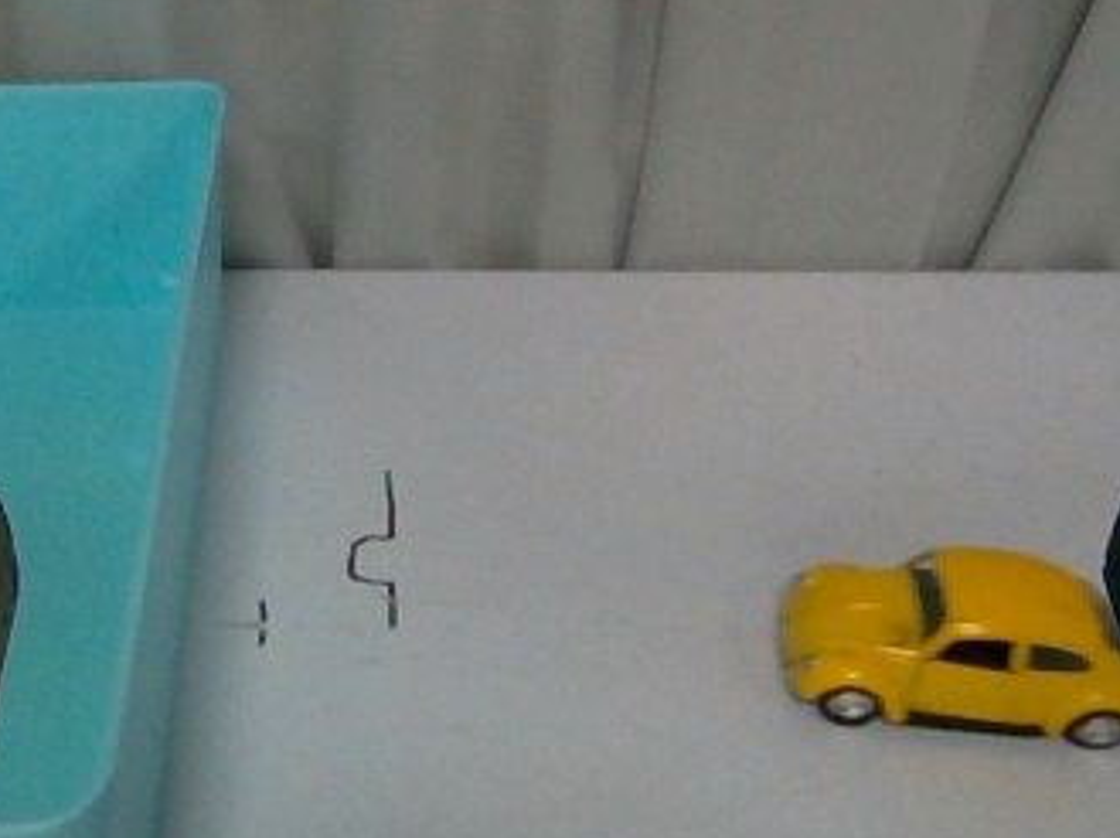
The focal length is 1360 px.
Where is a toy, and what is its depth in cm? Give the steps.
Pixel: (968, 635)
Edges: (956, 728), (974, 548)
Size in the image = √((974 - 956)² + (728 - 548)²) = 181 px
Physical size ≈ 5.1 cm
Depth = focal length · physical size / size in the image = 1360 · 5.1 / 181 = 38.3 cm
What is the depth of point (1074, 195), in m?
0.58
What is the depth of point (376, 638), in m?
0.42
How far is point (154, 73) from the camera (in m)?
0.53
